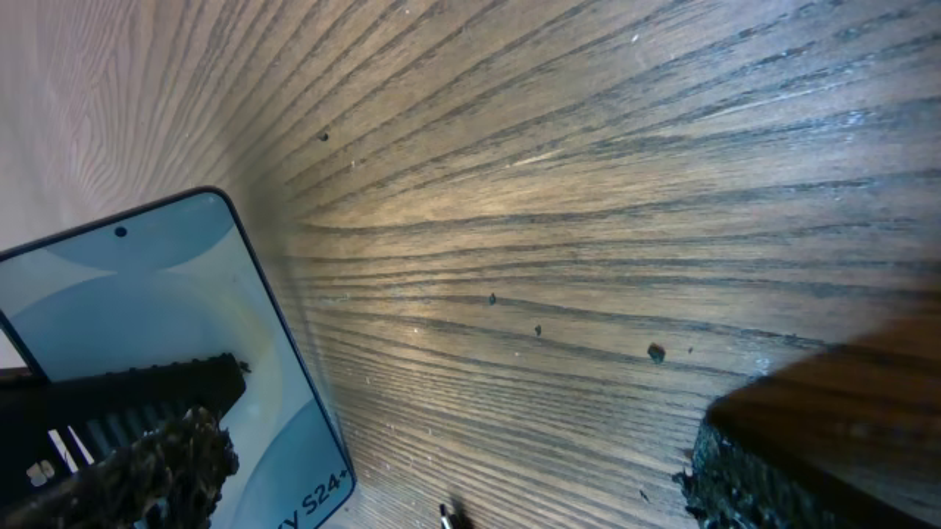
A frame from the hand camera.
Robot, how far forward along the gripper's pointing direction is the phone from your fingertips in cm? Leave out the unit. -> 6.8
Horizontally speaking, is the phone right of the tool tip? -> No
